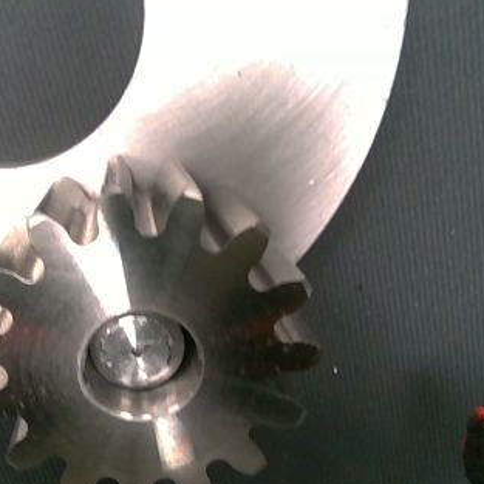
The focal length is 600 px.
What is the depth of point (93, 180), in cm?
10.6
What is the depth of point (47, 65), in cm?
10.5
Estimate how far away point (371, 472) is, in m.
0.138
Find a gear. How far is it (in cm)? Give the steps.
Pixel: (136, 327)
Endpoints: (7, 238), (250, 432)
Size in the image = sqrt((250 - 7)**2 + (432 - 238)**2) = 311 px
Actual size ~ 4.6 cm
Distance from the camera = focal length * actual size / size in the image = 600 * 4.6 / 311 = 8.9 cm
